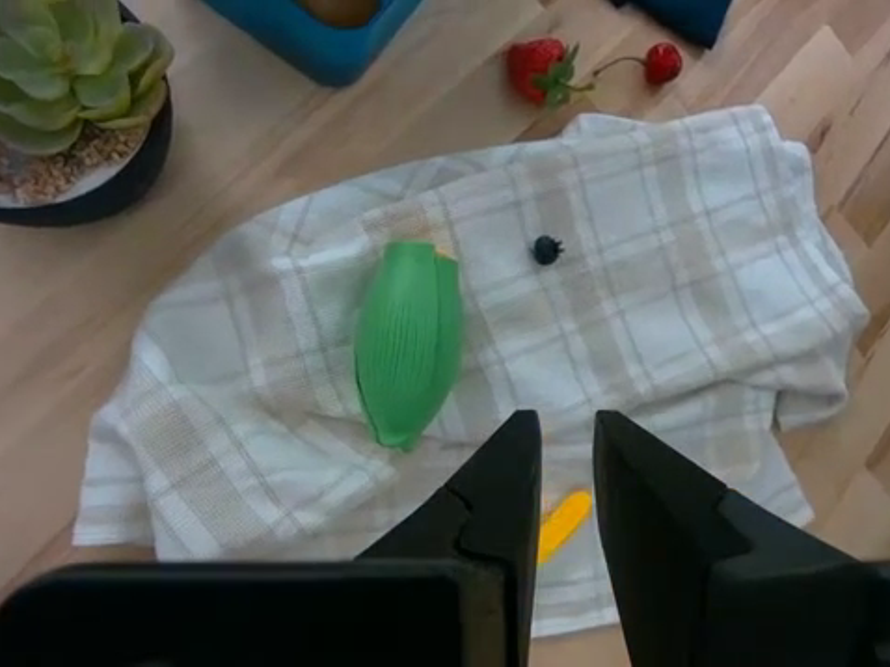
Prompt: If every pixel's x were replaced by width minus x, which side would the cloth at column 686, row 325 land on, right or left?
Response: Left.

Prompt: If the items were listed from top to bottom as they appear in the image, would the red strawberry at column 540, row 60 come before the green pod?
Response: Yes.

